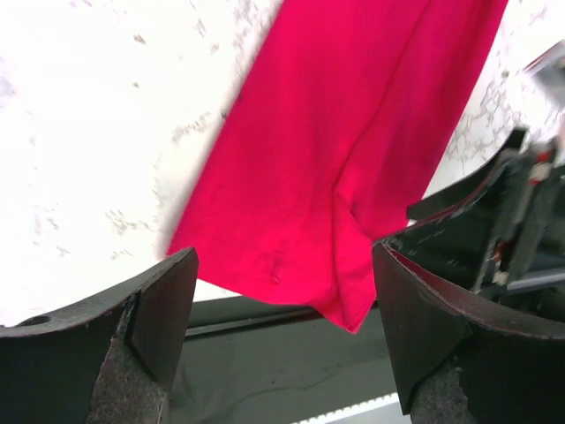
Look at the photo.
From the viewpoint of this photo, the surface at x=60, y=292 is 268 millimetres away.
Comparing the surface at x=471, y=136 and the surface at x=113, y=151, the smaller distance from the camera belongs to the surface at x=113, y=151.
The distance from the camera to the surface at x=441, y=265 is 240 millimetres.
Between the surface at x=453, y=238 and the surface at x=90, y=216, the one more in the foreground is the surface at x=453, y=238.
In this image, the depth of the surface at x=48, y=208 is roughly 256 millimetres.
Going straight from the surface at x=48, y=208 to the surface at x=453, y=238 covers 292 millimetres.
